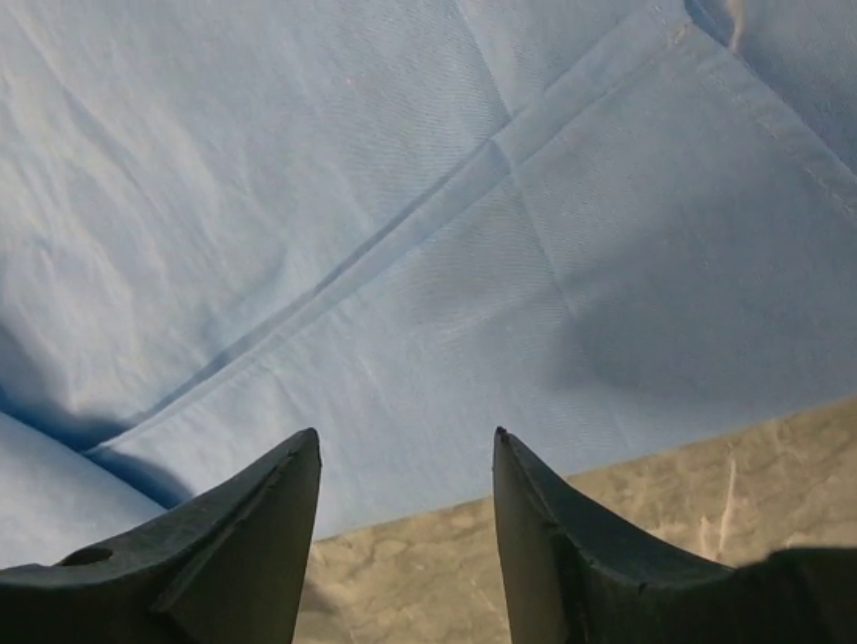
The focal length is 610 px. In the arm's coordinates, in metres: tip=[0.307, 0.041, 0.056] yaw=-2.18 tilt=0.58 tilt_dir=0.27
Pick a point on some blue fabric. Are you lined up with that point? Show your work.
Blue fabric: pixel (401, 226)
Spot straight below the gripper: (477, 366)
Gap right in the image: about -0.024 m
Gap up in the image: about 0.039 m
Image right, in the arm's axes = (cos(yaw), sin(yaw)) = (cos(-2.18), sin(-2.18)) = (-0.572, -0.820)
Image up, in the arm's axes = (-sin(yaw), cos(yaw)) = (0.820, -0.572)
Move = gap right * image right + gap up * image up = -0.024 * (-0.572, -0.820) + 0.039 * (0.820, -0.572) = (0.046, -0.003) m
Target = tip + move = (0.307, 0.041) + (0.046, -0.003) = (0.353, 0.038) m
Length of the move = sqrt(0.046^2 + (-0.003)^2) = 0.046 m
Lined up (within 0.02 m)? 0.046 >= 0.02, so no
